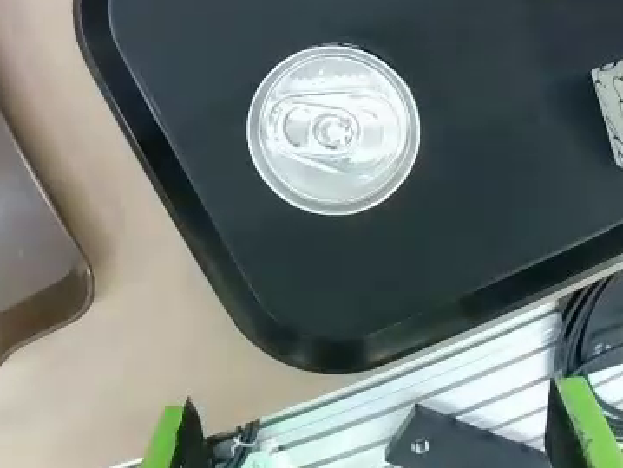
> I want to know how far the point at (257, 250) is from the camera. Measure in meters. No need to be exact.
0.32 m
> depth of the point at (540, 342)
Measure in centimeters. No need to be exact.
50 cm
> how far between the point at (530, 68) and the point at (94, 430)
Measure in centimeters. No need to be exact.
34 cm
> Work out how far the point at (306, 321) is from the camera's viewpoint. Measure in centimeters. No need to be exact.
34 cm
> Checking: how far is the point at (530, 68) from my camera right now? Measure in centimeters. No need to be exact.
28 cm
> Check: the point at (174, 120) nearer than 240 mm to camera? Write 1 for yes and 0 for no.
0
